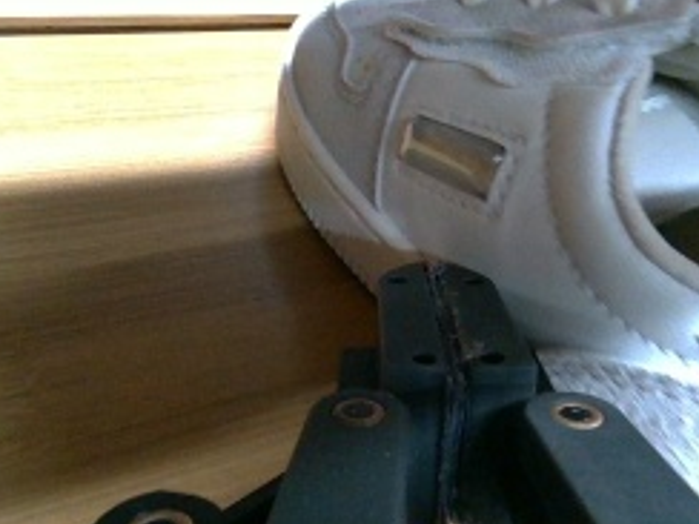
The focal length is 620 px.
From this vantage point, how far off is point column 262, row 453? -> About 10.6 cm
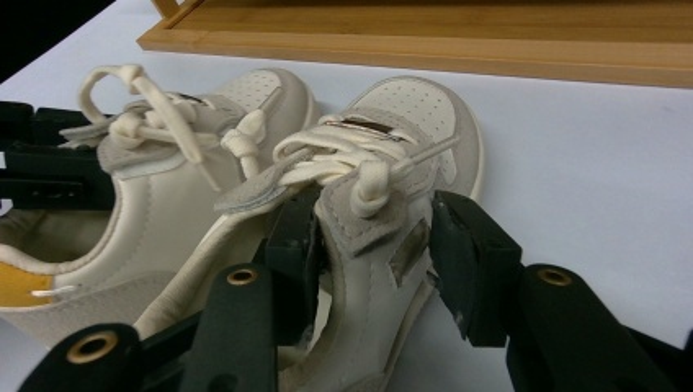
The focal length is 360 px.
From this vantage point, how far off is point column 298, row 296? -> About 7.2 cm
